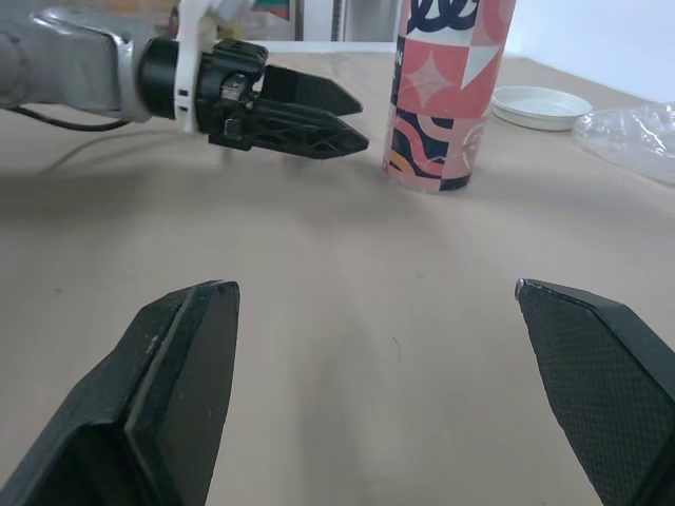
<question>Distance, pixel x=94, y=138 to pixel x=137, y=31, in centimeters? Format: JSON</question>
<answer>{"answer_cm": 11.5}</answer>
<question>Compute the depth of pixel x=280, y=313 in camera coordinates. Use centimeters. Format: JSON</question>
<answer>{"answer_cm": 18.4}</answer>
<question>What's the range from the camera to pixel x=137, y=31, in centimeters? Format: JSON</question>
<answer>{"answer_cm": 24.0}</answer>
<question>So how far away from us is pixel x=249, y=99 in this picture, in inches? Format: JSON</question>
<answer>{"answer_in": 9.5}</answer>
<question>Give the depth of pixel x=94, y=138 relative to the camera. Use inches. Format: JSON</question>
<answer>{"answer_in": 12.6}</answer>
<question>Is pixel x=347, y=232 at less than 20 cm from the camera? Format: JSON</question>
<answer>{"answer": false}</answer>
